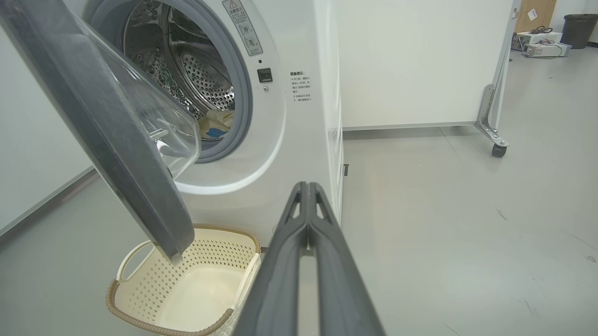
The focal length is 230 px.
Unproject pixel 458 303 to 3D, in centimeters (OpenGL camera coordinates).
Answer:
(31.7, -27.0, -44.3)

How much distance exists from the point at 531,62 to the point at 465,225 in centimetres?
217.3

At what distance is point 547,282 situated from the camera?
0.444 metres

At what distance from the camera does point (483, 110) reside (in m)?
0.879

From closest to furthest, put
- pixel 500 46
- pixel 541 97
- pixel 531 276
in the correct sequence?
pixel 531 276
pixel 500 46
pixel 541 97

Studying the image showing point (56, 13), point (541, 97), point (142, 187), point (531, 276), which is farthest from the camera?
point (541, 97)

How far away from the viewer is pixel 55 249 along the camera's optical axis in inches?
28.01

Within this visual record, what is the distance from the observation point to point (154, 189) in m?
0.194

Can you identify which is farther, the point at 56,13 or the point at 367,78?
the point at 367,78

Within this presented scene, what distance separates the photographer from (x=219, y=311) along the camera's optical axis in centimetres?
47.9

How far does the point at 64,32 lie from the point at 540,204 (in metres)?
0.970

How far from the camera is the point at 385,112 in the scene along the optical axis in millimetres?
936

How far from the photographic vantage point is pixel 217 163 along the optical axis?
1.520 feet

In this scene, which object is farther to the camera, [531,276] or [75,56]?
[531,276]

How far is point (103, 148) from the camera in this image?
0.155 meters

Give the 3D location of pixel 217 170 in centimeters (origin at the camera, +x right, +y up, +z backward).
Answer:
(-16.7, -0.5, -47.2)

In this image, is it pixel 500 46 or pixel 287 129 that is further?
pixel 500 46

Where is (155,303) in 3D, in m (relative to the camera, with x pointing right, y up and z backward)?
(-0.314, -0.298, -0.491)

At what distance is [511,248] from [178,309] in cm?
77.9

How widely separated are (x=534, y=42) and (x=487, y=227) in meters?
2.599

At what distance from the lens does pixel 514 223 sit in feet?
1.888

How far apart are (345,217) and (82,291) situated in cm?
73.4

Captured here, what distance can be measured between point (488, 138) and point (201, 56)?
3.375 feet
